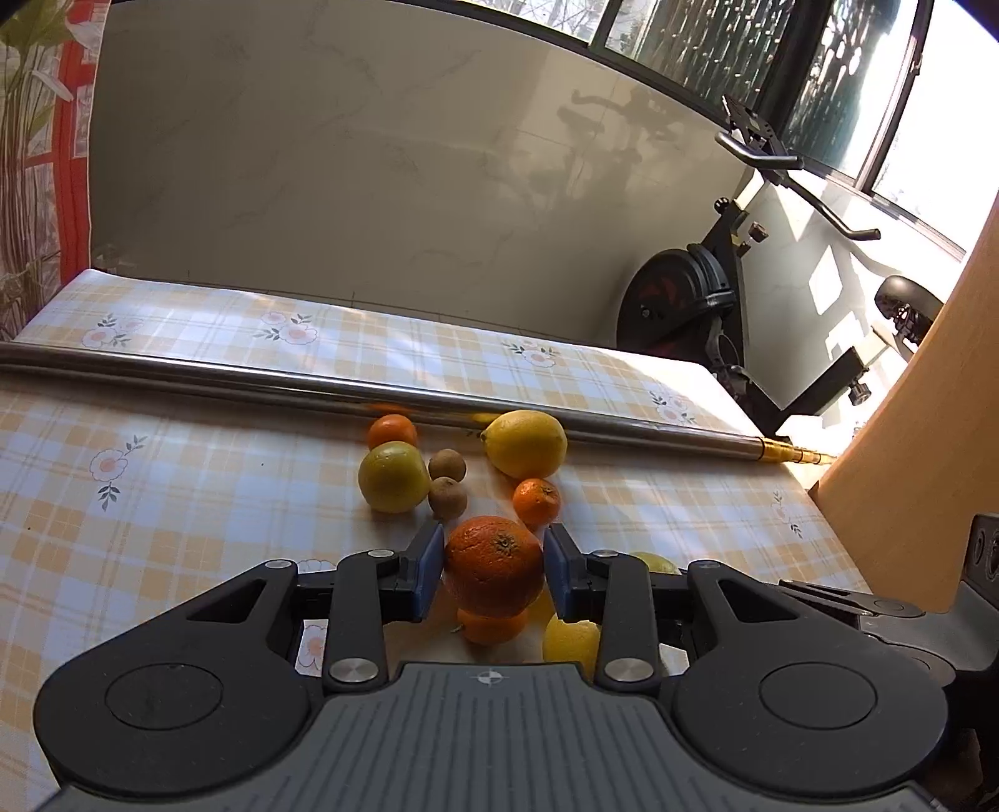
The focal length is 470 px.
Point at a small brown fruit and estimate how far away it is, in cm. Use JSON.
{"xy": [449, 500], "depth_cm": 31.7}
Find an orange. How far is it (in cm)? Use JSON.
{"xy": [494, 573], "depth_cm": 12.8}
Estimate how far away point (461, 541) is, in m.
0.134
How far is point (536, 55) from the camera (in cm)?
115.3
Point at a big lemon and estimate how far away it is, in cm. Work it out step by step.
Position in the image: (525, 443)
Edges: (487, 455), (564, 434)
Apparent size = sqrt((564 - 487)^2 + (455 - 434)^2) = 80 px
Real size ≈ 6.2 cm
Depth = focal length * real size / apparent size = 470 * 6.2 / 80 = 36.4 cm
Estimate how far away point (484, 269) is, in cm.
164.4
